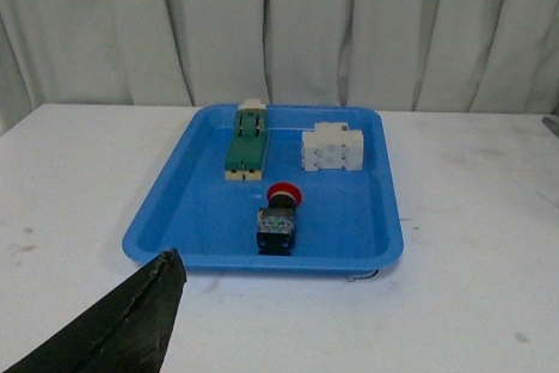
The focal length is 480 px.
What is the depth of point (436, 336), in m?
0.40
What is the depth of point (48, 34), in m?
0.69
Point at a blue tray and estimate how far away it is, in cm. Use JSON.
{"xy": [195, 208], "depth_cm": 54.2}
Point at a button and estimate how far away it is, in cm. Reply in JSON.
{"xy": [280, 219], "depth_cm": 47.4}
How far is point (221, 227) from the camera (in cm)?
51.4
